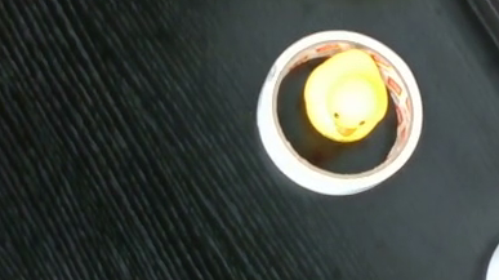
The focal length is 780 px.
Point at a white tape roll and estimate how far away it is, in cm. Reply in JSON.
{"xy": [326, 43], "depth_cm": 46.1}
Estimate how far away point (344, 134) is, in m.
0.45
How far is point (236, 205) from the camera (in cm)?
45.1
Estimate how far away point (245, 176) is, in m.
0.45
